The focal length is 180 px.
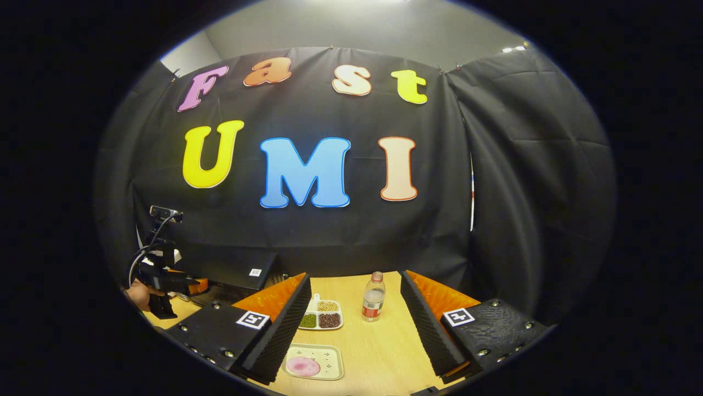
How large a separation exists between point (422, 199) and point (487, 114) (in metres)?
0.592

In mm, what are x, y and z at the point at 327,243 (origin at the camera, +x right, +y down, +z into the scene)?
(-97, 181, 656)

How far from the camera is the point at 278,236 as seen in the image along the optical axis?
0.609 metres

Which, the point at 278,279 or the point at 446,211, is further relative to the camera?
the point at 446,211

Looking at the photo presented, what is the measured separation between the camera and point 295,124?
1.874 feet

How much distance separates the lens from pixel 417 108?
666 millimetres

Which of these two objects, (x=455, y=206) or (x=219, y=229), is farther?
(x=455, y=206)

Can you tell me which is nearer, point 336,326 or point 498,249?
point 336,326

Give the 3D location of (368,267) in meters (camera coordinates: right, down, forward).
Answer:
(0.071, 0.322, 0.712)

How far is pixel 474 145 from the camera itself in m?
0.649

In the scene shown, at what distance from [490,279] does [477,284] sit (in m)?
0.107

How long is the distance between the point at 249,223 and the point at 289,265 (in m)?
0.249

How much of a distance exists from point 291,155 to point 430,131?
60.1 centimetres

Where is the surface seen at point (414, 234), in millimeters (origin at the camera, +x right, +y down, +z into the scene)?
(276, 161, 731)

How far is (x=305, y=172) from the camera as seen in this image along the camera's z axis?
59.8cm

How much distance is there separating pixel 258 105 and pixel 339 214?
1.978 feet

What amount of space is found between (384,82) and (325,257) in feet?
3.005

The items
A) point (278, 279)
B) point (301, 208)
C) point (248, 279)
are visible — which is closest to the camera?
point (248, 279)

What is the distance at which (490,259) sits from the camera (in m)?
0.584

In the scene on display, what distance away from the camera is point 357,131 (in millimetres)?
624

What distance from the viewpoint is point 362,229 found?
679 mm

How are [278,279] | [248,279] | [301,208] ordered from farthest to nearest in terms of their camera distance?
[301,208] → [278,279] → [248,279]

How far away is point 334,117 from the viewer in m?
0.599
